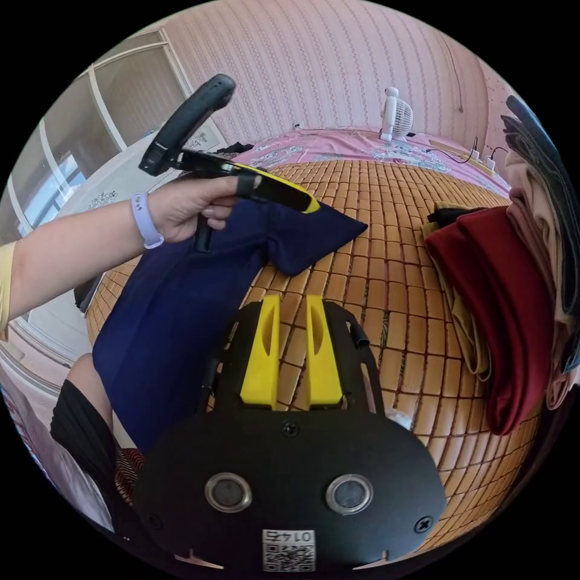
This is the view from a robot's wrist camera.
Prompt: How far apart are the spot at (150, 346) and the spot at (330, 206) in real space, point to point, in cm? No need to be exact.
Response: 41 cm

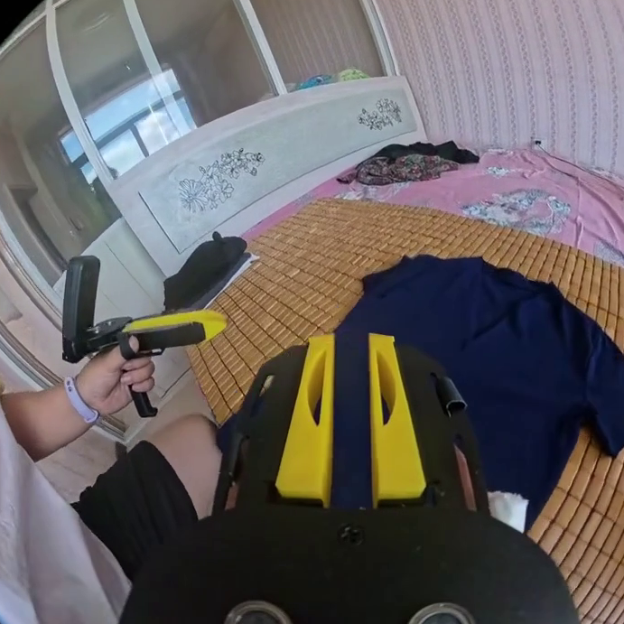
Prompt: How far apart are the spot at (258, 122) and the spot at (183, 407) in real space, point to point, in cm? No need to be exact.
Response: 156 cm

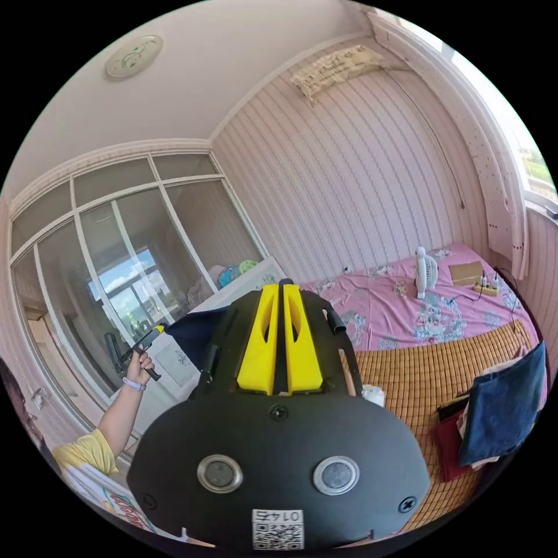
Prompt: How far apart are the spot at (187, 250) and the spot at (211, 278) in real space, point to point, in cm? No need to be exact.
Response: 40 cm

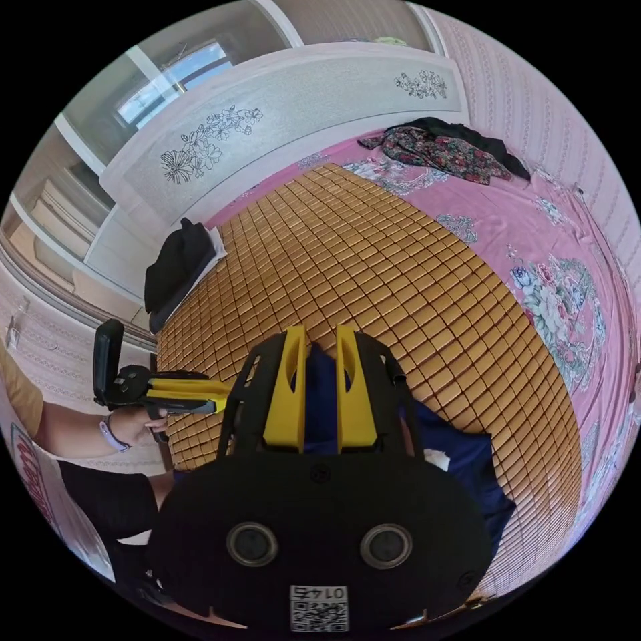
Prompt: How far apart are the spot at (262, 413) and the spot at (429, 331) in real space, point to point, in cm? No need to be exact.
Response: 29 cm

